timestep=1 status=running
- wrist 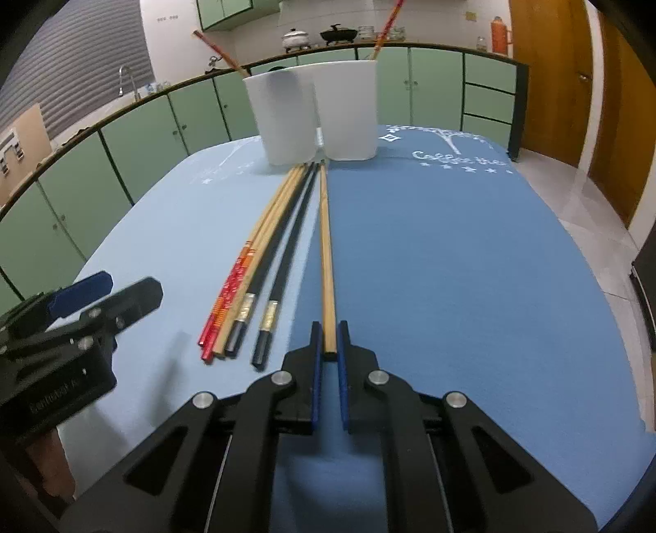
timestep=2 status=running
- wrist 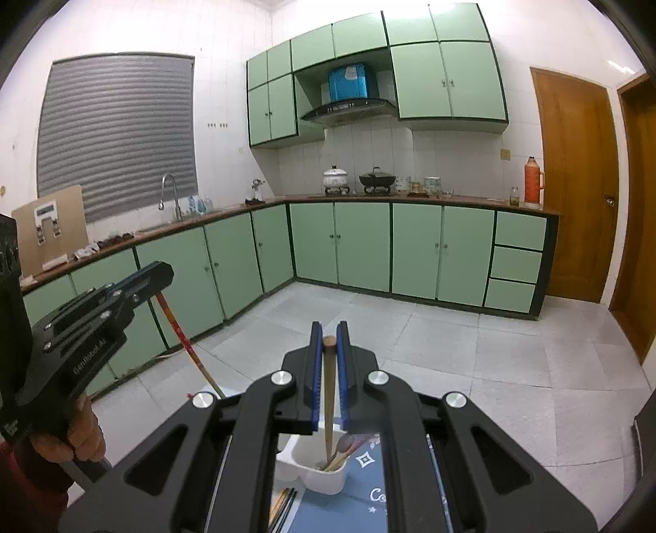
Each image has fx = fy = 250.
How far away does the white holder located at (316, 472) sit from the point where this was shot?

It's about 23.1 cm away.

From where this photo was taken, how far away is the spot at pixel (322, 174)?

Depth: 246.4 cm.

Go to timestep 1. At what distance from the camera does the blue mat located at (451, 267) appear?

Looks like 15.3 cm.

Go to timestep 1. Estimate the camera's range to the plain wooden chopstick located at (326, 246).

17.3 cm from the camera.

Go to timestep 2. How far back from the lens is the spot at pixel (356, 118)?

Approximately 196.2 cm.

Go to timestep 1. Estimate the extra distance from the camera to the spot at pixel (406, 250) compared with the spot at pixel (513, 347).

The spot at pixel (406, 250) sits 5.9 cm further back.

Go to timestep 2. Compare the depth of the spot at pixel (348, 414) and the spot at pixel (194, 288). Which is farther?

Looks like the spot at pixel (194, 288).

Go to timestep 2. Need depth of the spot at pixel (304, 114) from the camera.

About 198.6 cm from the camera.

